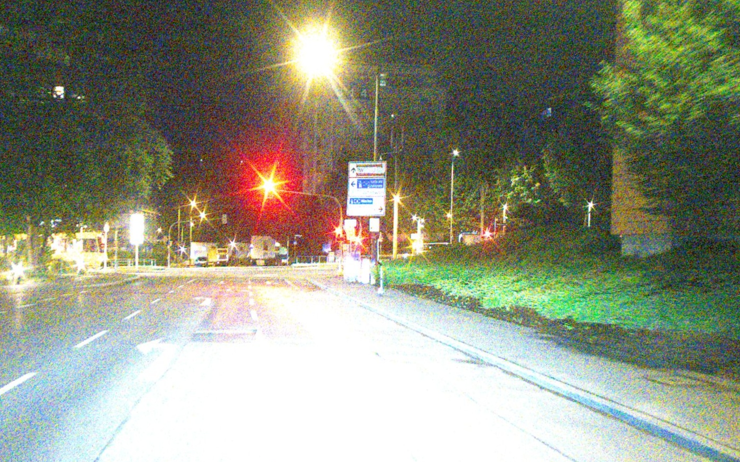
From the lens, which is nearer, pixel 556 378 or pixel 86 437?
pixel 86 437

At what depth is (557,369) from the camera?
1174 cm

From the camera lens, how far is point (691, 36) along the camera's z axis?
1087cm

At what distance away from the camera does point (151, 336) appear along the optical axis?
1500 centimetres

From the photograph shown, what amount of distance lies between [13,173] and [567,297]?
84.2 ft

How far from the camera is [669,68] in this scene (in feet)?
39.9

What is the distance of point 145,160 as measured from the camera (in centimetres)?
3819

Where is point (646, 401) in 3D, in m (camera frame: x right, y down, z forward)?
(2.97, 1.75, 9.29)

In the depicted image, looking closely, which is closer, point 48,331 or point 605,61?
point 605,61

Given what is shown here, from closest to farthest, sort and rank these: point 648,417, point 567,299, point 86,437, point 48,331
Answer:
point 86,437
point 648,417
point 48,331
point 567,299

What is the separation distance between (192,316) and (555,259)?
436 inches

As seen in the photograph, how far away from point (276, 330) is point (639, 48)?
8620 millimetres

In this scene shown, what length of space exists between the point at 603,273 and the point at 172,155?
2708cm

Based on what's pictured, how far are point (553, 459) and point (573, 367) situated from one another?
546 cm

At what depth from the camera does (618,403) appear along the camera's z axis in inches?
366

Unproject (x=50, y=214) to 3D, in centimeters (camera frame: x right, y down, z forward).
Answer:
(-1504, -75, 3952)

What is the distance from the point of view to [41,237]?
145ft

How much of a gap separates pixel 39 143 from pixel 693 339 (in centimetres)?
2822

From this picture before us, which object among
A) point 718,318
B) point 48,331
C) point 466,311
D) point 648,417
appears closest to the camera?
point 648,417

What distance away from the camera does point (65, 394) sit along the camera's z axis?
8.75 metres

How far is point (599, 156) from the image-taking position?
6042cm

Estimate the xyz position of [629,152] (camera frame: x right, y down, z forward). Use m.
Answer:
(3.65, -1.05, 12.24)

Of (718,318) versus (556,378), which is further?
(718,318)
